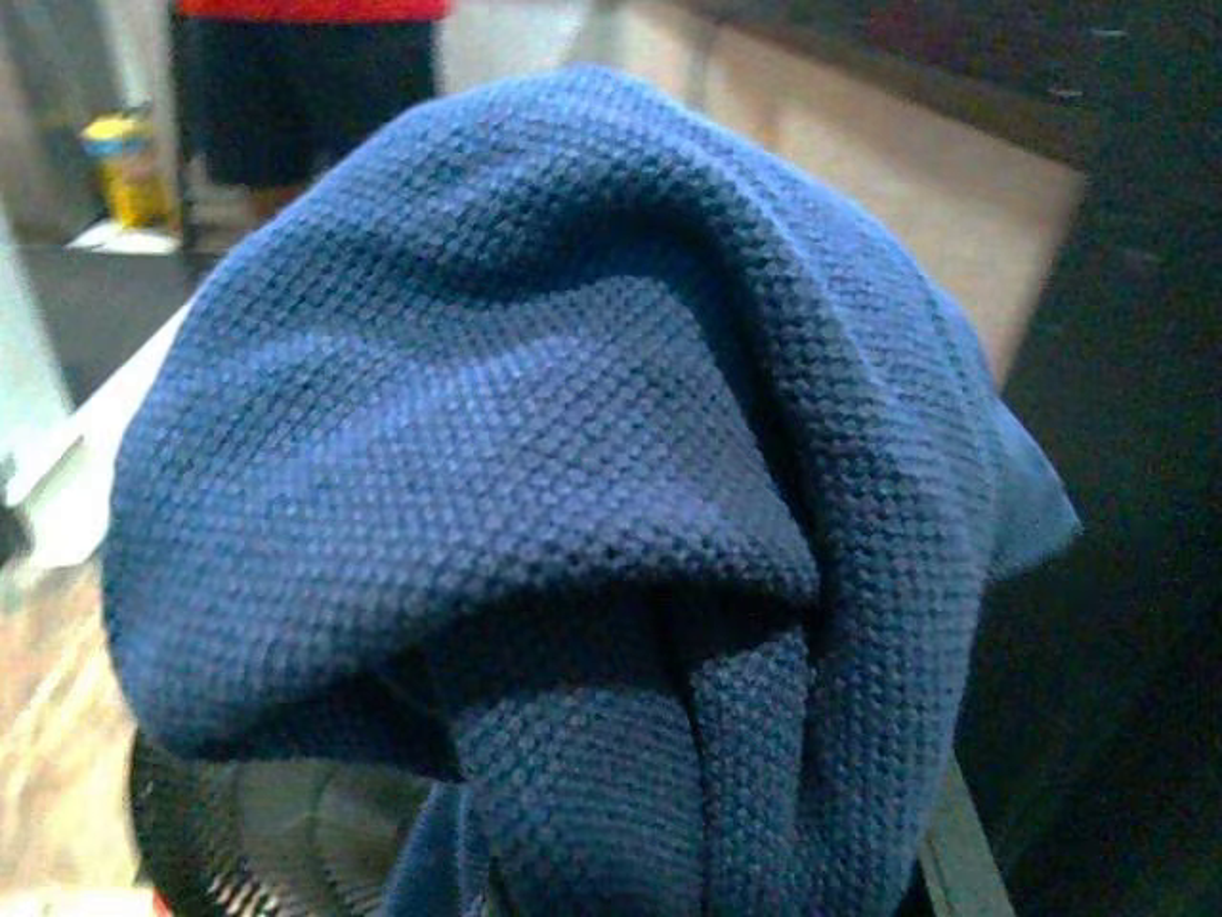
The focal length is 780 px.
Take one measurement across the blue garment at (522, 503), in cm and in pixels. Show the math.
True size: about 6.9 cm
Edge pixels: (183, 329), (954, 725)
Size in the image = sqrt((954 - 183)^2 + (725 - 329)^2) = 867 px
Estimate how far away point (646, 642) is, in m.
0.061
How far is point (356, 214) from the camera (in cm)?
6.2
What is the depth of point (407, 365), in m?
0.061
